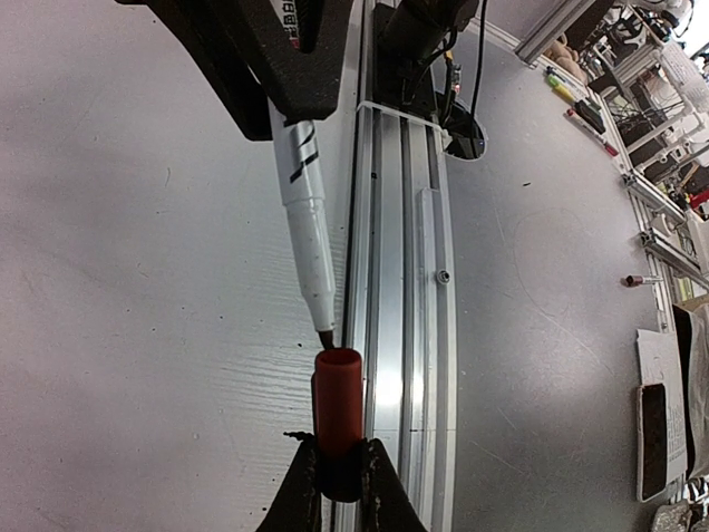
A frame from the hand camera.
1. What is the depth separation between point x=66, y=196 and point x=547, y=162, the farther of the two in centimeters? No need to be exact. Spell it out.
twenty-four centimetres
2. Quick one: depth of point x=157, y=249 in centimeters? No need to be exact. Spell it out.
twenty-four centimetres
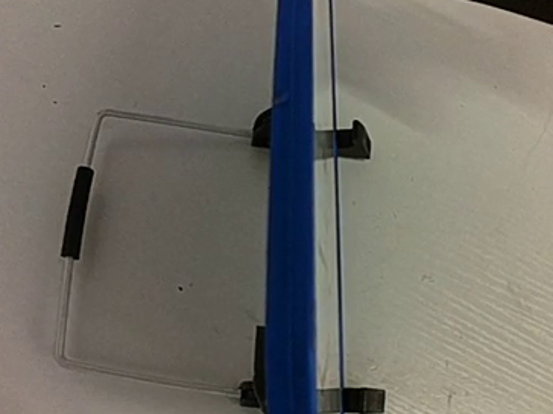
3. Quick one: depth of point x=123, y=79 in centimeters? No need to be exact. Spell it out.
thirty-four centimetres
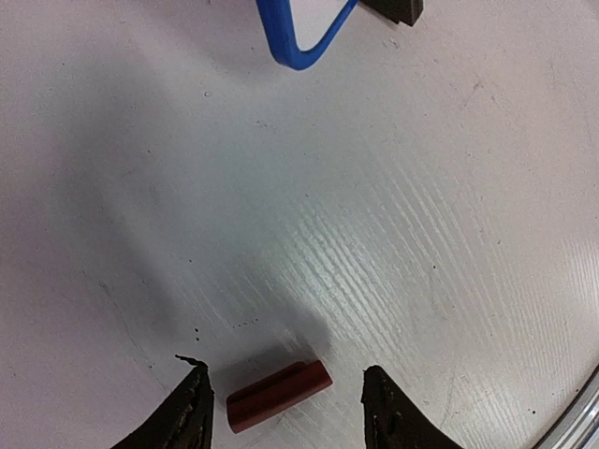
4. Quick one: depth of point x=471, y=112 in centimeters? No need to be exact. Spell it out.
thirteen centimetres
